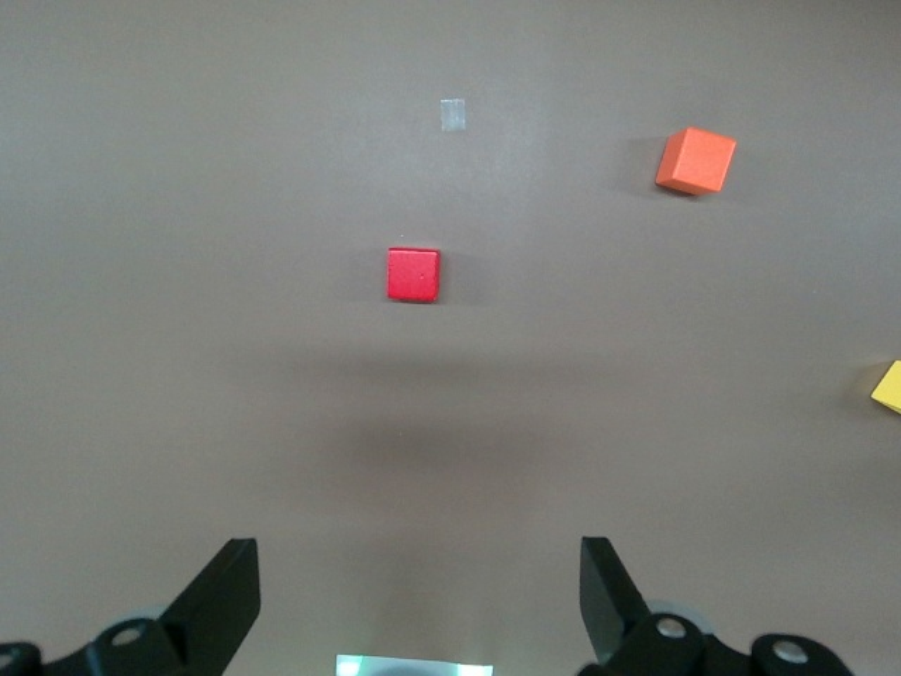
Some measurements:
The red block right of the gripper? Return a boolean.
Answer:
False
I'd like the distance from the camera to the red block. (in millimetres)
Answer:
Estimated at 538 mm.
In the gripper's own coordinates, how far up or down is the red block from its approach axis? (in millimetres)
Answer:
The red block is 98 mm up.
